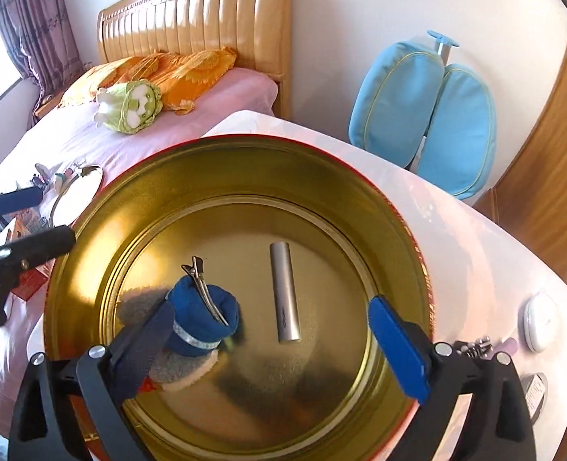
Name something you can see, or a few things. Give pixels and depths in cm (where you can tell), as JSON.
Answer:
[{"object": "silver tube", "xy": [285, 292], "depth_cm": 20.1}, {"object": "table", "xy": [471, 252], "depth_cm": 23.0}, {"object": "hair clip", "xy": [202, 288], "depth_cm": 16.5}, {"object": "white case", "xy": [539, 322]}, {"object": "tin", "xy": [82, 220], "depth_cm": 15.1}, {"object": "plush", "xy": [202, 312], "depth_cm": 15.0}]

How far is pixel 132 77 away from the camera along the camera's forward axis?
88.2cm

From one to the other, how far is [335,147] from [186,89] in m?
0.757

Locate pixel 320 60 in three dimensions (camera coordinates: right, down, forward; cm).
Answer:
(16.9, -73.8, 87.6)

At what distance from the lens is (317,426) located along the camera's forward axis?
146mm

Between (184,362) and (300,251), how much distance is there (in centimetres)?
14.2

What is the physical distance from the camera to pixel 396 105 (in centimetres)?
53.2

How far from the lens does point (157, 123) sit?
0.735 m

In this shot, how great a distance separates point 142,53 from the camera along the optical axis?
3.575 ft

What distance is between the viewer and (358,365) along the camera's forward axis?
17.4 centimetres

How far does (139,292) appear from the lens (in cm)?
16.2

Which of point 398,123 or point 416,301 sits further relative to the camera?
point 398,123

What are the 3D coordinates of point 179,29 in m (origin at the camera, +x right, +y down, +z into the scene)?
(-0.538, -1.068, 0.885)

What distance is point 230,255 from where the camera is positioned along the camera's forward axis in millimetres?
228

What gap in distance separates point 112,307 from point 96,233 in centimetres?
7.5

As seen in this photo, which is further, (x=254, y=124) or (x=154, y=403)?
(x=254, y=124)

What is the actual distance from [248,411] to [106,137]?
40.48 inches

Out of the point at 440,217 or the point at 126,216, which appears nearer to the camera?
the point at 126,216
